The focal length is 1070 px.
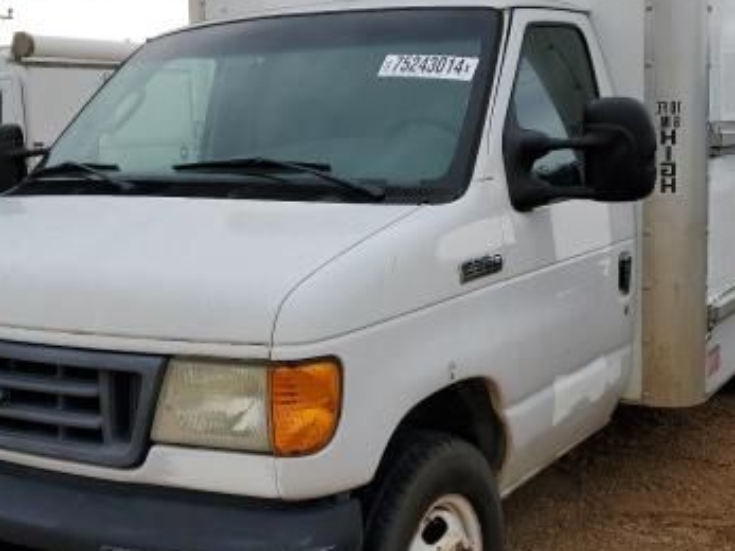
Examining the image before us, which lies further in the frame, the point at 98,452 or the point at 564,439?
the point at 564,439

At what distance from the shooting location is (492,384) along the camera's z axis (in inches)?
132

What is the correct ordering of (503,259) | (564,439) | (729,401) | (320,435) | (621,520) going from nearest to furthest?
(320,435) < (503,259) < (564,439) < (621,520) < (729,401)

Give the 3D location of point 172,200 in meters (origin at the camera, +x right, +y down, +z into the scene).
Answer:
(-0.60, -0.23, 3.25)

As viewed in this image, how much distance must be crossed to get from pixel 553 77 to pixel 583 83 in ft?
0.77

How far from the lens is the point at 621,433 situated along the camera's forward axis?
19.4 ft

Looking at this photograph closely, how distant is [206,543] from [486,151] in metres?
1.48

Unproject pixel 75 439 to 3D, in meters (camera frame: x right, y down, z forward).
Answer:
(-0.75, 0.42, 2.76)

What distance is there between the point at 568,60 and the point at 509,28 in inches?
17.8

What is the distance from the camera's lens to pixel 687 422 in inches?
245

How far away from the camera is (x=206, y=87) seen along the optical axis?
3944 millimetres

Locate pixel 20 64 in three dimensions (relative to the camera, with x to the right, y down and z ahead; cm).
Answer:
(-363, -220, 1098)

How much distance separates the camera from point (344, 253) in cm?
272

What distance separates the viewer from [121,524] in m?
2.61

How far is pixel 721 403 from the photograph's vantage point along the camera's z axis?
264 inches

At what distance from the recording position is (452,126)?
3379 millimetres

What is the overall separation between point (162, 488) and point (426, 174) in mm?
1236

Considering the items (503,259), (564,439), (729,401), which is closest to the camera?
(503,259)

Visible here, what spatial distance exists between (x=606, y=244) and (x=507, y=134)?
0.84 meters

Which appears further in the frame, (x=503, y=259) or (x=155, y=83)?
(x=155, y=83)

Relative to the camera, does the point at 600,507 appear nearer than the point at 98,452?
No

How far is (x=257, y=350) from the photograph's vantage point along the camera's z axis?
99.6 inches

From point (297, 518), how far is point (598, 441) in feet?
11.3
